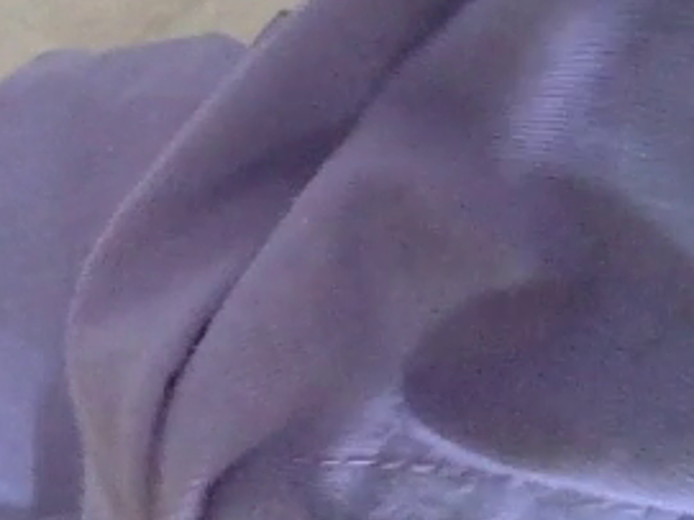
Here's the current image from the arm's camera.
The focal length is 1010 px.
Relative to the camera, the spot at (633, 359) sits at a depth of 95 millimetres.
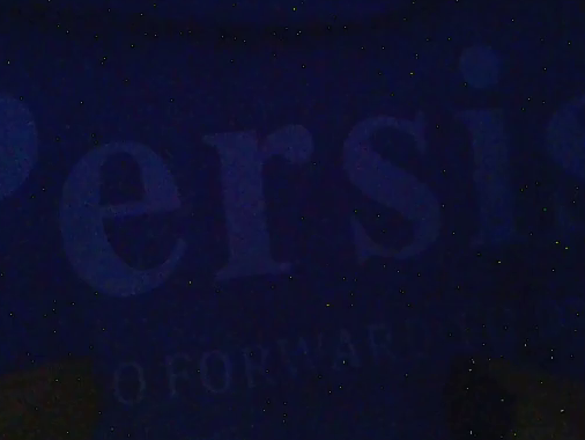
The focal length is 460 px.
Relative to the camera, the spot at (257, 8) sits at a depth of 98 millimetres.
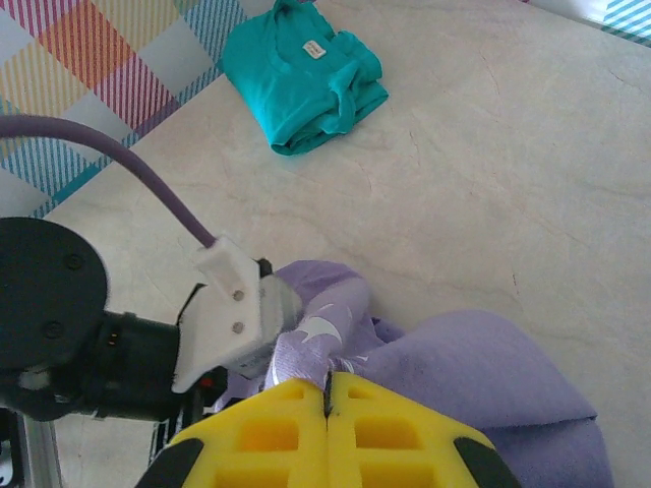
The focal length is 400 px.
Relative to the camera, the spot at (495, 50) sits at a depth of 438 millimetres.
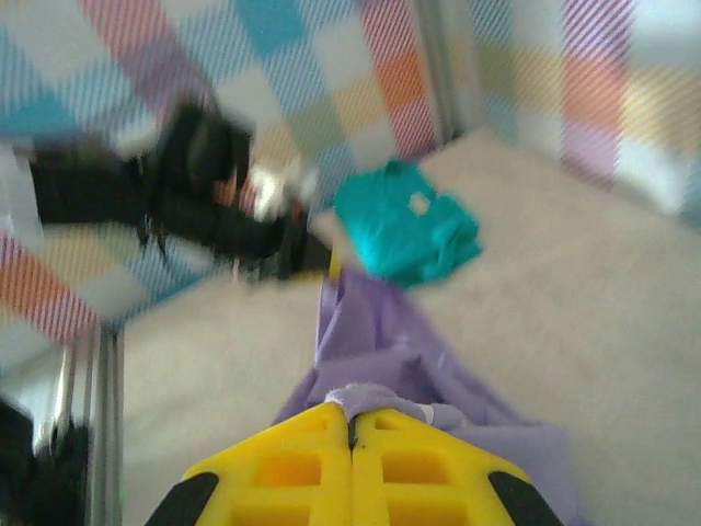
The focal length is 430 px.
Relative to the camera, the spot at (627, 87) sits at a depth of 472 millimetres.
